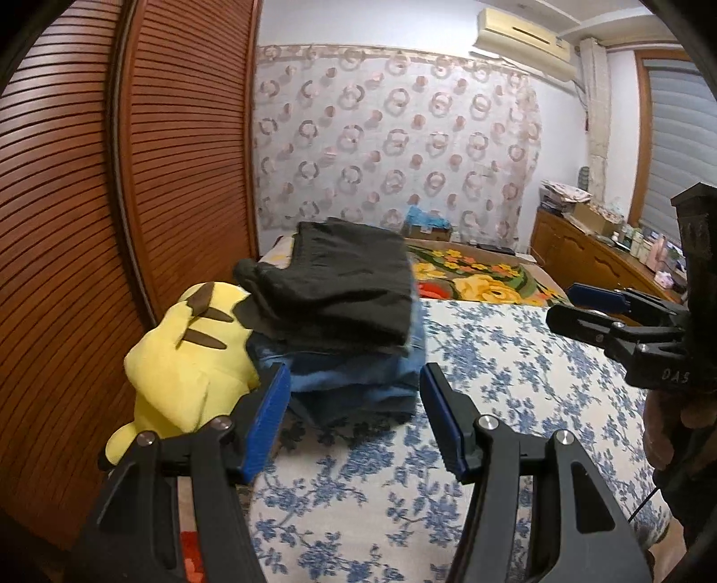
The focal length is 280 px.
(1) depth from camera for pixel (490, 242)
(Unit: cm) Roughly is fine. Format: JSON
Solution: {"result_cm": 204}
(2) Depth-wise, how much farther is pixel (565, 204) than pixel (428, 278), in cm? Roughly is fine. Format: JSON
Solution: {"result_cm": 40}
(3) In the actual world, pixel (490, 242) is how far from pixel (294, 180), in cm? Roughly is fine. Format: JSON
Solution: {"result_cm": 163}
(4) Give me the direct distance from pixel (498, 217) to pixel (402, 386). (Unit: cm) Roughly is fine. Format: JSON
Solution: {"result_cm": 214}
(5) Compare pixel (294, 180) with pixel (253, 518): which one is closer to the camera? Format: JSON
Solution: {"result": "pixel (253, 518)"}
